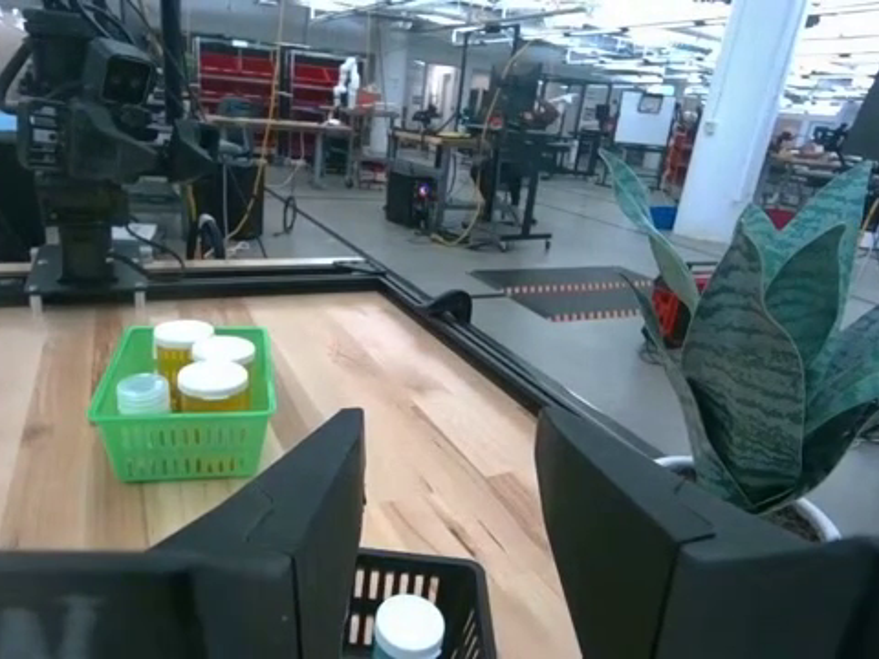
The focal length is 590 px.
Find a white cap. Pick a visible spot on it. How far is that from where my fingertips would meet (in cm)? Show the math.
Where the fingertips would meet: at (450, 436), depth ≈ 10.9 cm
White cap: at (411, 623), depth ≈ 23.6 cm
Ahead = object depth - fingertip depth = 23.6 - 10.9 = 12.7 cm
Right of the fingertips ≈ -0.3 cm
Down from the fingertips ≈ 9.7 cm
Distance = sqrt(ahead^2 + right^2 + down^2) = sqrt(12.7^2 + (-0.3)^2 + 9.7^2) = 16.0 cm
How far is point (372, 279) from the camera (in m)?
0.821
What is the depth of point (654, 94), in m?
4.477
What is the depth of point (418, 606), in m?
0.243
